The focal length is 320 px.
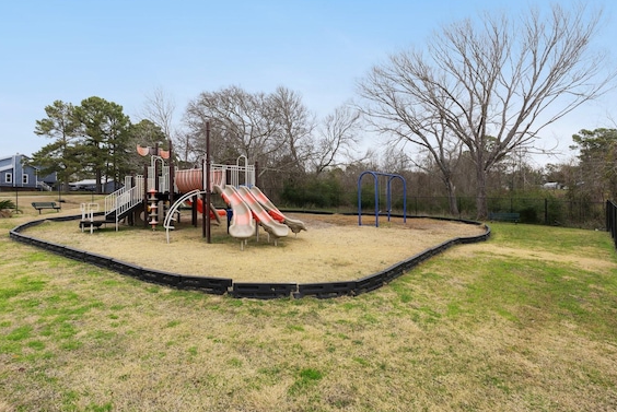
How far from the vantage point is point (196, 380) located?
2.53 m

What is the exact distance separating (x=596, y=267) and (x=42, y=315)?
31.9ft

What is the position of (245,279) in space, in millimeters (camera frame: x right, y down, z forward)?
(-1050, 1209, 5255)

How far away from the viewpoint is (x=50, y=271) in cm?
563

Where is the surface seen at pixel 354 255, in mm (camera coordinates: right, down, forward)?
(1050, 1127, 7428)

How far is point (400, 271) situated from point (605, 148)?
639 inches

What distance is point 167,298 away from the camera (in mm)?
4394

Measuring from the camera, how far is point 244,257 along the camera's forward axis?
23.3 feet

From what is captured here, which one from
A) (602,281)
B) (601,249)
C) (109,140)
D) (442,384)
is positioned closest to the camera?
(442,384)

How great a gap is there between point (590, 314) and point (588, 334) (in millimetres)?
821

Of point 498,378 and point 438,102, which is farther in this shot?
point 438,102

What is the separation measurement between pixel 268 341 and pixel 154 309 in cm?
173

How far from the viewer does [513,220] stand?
1636 centimetres

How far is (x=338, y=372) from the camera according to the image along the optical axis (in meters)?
2.74

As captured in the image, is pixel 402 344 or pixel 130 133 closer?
pixel 402 344

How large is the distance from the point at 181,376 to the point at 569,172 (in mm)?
18910

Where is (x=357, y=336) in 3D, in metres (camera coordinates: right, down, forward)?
(0.51, 1.37, 3.43)

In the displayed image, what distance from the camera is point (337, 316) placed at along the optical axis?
395cm

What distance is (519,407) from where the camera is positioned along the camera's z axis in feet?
7.85

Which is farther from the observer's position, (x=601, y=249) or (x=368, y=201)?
(x=368, y=201)

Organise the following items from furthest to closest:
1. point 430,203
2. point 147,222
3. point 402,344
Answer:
point 430,203, point 147,222, point 402,344

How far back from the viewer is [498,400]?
246 cm

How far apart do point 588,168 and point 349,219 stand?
10.8 meters
